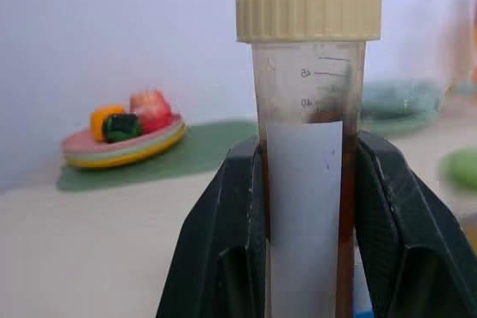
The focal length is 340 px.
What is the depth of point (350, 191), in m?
0.083
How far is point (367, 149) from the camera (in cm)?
8.0
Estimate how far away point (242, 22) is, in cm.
7.7
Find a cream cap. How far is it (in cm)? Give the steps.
Pixel: (305, 10)
Endpoints: (236, 12), (380, 10)
Size in pixels = √((380 - 236)² + (12 - 10)²) = 144 px
Actual size ≈ 3.2 cm
Depth = focal length · actual size / size in pixels = 340 · 3.2 / 144 = 7.6 cm
